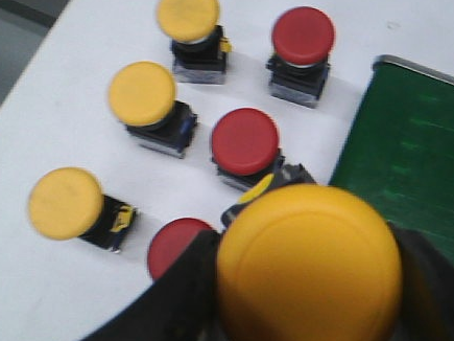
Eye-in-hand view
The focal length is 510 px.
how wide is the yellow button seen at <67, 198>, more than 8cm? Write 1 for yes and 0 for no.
0
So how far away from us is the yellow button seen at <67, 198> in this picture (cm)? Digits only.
26.8
